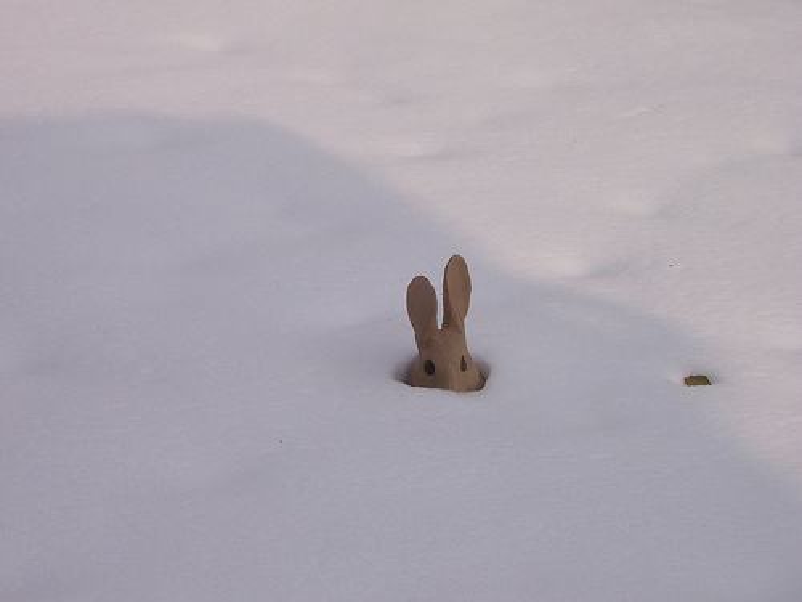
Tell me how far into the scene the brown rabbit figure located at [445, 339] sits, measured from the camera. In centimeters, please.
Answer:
310.3 centimeters
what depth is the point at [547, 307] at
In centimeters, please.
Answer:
336.2 centimeters
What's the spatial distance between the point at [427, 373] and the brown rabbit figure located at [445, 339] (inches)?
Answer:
2.8 inches
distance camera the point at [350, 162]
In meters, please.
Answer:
3.915 meters
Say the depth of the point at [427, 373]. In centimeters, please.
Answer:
312.9 centimeters
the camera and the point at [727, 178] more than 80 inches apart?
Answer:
Yes
